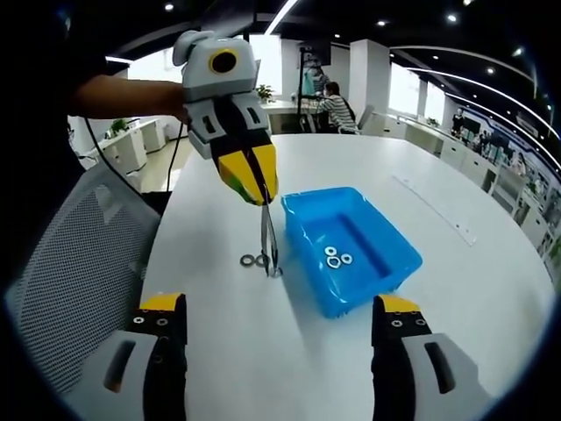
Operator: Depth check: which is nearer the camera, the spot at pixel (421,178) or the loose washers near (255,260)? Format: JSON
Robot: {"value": "loose washers near (255,260)"}
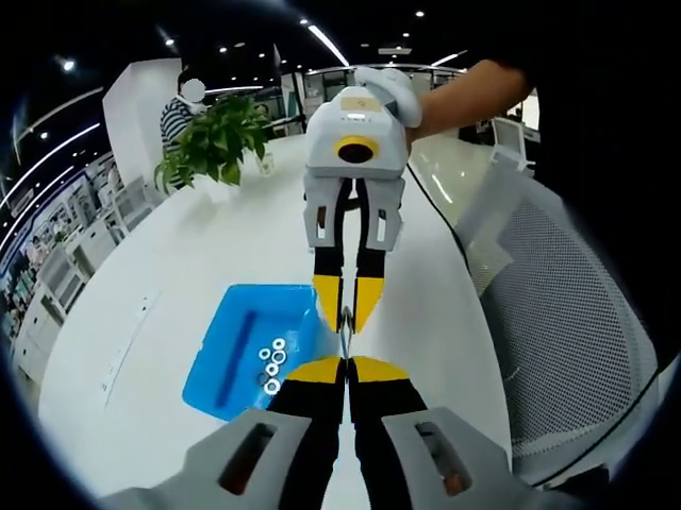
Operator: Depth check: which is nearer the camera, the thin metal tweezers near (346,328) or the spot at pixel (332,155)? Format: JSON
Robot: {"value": "spot at pixel (332,155)"}
